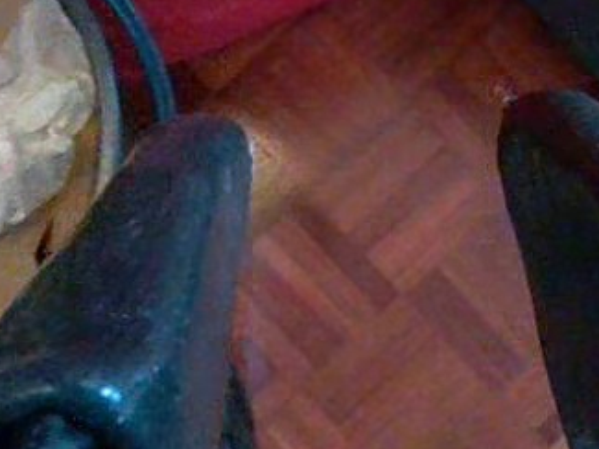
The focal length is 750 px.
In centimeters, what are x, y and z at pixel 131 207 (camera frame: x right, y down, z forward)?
(-1.6, -0.2, 7.1)

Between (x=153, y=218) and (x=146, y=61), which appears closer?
(x=153, y=218)

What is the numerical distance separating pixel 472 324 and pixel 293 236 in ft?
0.58

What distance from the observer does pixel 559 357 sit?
83 mm

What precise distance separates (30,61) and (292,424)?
36.9cm

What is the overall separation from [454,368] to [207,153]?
606mm

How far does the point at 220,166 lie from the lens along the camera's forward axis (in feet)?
0.27

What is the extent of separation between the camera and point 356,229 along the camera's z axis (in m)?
0.65

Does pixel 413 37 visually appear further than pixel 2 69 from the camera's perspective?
Yes

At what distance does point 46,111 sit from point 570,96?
0.45 meters

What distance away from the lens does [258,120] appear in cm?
64.4

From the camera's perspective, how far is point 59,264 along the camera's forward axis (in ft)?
0.22

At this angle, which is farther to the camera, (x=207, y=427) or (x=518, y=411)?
(x=518, y=411)

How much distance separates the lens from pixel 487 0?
628mm

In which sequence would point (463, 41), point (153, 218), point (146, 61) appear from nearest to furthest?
point (153, 218) → point (146, 61) → point (463, 41)

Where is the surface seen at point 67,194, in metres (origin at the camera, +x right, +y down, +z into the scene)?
(-0.144, -0.020, 0.475)

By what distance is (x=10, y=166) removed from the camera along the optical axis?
48.1cm

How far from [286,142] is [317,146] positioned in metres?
0.03

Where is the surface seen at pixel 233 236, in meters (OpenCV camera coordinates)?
(-0.007, 0.001, 0.086)

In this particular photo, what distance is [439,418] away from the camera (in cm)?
65.6

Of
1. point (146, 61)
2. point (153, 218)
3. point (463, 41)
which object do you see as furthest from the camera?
point (463, 41)

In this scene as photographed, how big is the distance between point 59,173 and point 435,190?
0.32 m

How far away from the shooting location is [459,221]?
647 mm
